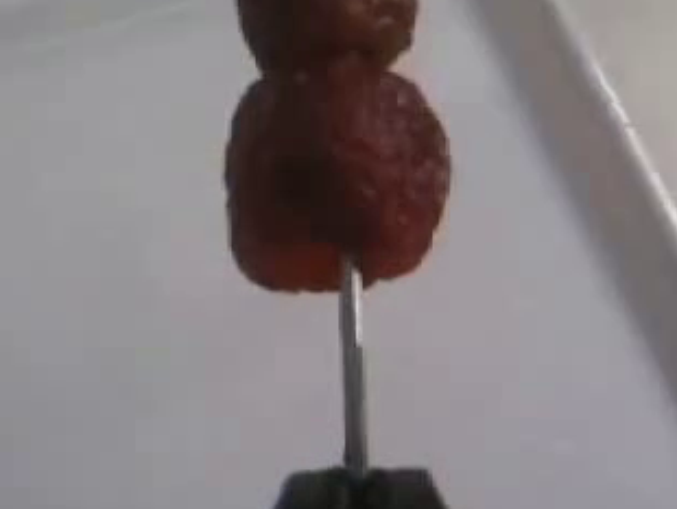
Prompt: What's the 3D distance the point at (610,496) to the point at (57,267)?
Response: 5.2 inches

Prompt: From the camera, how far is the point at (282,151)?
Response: 4.3 inches

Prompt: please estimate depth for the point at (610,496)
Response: 9.6 inches

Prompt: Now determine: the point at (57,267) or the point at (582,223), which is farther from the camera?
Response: the point at (582,223)

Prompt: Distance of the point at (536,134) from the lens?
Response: 10.4 inches

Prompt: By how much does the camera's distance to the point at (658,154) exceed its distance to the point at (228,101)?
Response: 1.6 inches

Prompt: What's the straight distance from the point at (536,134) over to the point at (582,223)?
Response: 1.0 inches

